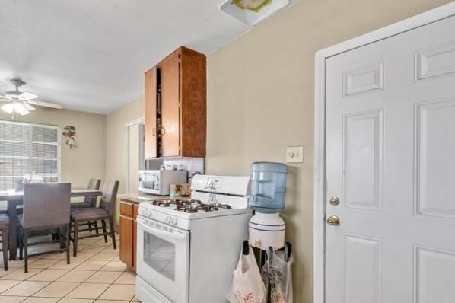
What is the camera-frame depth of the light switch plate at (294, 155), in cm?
179.2
